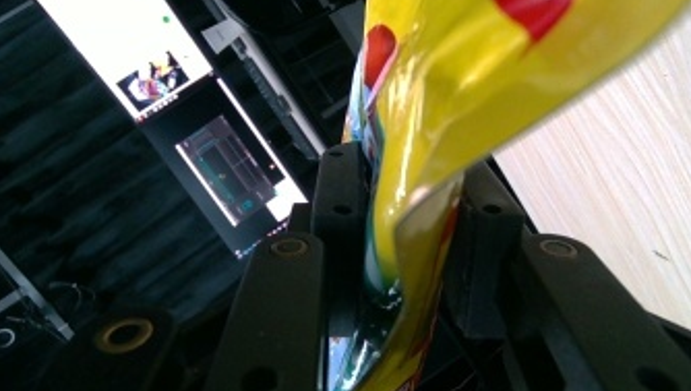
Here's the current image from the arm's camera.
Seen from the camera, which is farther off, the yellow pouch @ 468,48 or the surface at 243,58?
the surface at 243,58
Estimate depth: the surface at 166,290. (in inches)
83.3 in
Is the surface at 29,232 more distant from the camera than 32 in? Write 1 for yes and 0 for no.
1
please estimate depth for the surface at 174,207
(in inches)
82.1 in
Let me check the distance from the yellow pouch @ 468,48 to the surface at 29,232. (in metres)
2.367 m
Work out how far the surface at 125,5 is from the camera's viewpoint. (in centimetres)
161.6 cm
